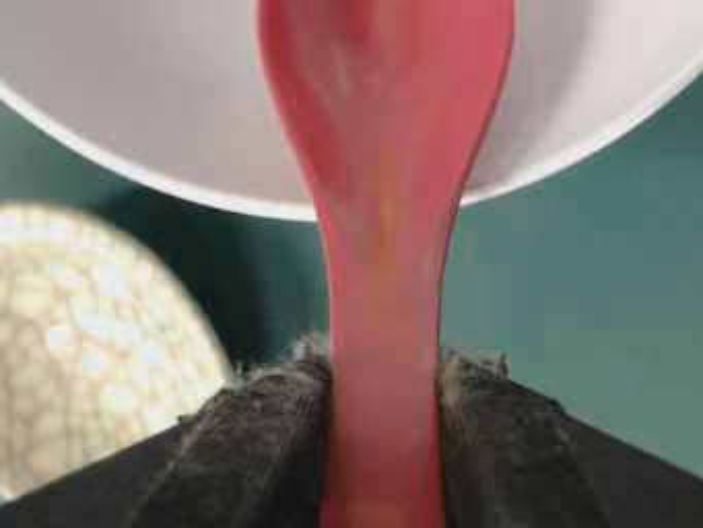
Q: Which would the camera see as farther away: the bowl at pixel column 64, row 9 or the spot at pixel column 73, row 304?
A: The spot at pixel column 73, row 304
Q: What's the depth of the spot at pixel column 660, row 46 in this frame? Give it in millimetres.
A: 181 mm
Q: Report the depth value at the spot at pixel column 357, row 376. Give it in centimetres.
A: 15.9 cm
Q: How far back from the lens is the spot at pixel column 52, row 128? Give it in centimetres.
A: 19.7 cm
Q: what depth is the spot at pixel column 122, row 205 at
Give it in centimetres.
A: 26.4 cm
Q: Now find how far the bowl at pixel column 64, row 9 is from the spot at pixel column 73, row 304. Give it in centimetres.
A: 7.8 cm
